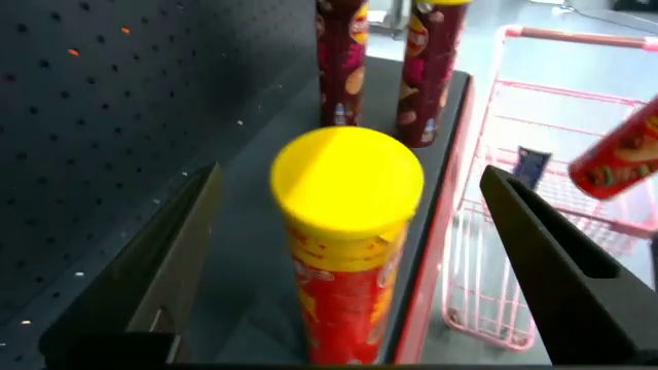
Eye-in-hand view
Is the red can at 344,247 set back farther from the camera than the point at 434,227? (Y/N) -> N.
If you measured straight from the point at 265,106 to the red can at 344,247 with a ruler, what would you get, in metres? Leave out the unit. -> 0.487
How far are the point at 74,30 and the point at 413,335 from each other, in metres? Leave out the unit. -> 0.409
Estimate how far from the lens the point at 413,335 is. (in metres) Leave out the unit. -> 0.318
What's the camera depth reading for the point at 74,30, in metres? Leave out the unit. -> 0.293
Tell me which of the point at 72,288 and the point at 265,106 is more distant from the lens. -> point at 265,106
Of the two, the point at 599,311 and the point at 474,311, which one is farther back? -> point at 474,311
